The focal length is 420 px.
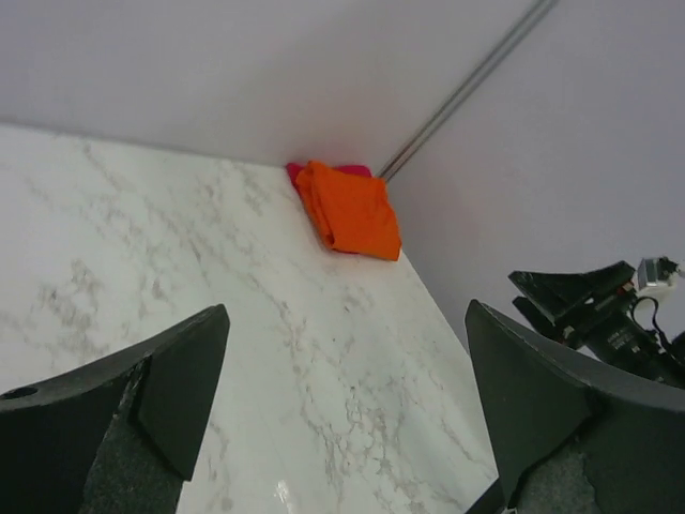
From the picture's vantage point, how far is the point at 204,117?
2.254 ft

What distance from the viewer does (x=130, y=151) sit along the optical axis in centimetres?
64.3

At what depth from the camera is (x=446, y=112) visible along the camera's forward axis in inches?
37.64

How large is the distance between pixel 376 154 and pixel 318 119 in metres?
0.232

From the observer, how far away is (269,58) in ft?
2.135

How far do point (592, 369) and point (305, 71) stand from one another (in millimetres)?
717

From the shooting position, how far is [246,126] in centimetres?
74.4

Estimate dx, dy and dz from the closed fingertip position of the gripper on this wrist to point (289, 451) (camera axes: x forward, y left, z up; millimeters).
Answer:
(356, 70, -215)

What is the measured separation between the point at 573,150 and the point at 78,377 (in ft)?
2.908

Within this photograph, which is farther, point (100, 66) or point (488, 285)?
point (488, 285)

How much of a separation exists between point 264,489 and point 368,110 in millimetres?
706

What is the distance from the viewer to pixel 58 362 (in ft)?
1.353

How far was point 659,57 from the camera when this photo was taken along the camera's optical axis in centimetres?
69.9

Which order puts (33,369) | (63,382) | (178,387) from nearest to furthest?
(63,382)
(178,387)
(33,369)

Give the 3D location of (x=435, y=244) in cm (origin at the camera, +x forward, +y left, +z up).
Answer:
(99.5, -20.5, 3.3)

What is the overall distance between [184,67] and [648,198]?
77.9 cm

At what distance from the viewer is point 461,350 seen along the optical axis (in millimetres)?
879

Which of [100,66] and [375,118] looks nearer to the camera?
[100,66]

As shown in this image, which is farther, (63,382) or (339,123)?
(339,123)

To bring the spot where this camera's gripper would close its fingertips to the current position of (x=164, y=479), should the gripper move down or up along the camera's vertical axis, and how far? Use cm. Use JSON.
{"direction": "down", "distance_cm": 3.4}

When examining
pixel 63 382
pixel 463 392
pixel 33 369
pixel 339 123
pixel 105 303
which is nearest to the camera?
pixel 63 382

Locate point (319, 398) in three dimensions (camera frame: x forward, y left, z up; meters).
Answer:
(0.580, 0.040, -0.194)

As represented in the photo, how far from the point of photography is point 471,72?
912mm

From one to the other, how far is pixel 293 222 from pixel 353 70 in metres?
0.296

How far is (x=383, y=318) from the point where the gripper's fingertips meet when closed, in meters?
0.641

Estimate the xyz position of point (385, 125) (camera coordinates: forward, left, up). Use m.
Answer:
(0.934, -0.083, 0.296)

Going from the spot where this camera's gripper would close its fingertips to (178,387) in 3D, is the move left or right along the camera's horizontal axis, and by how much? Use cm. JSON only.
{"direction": "left", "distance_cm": 4.2}
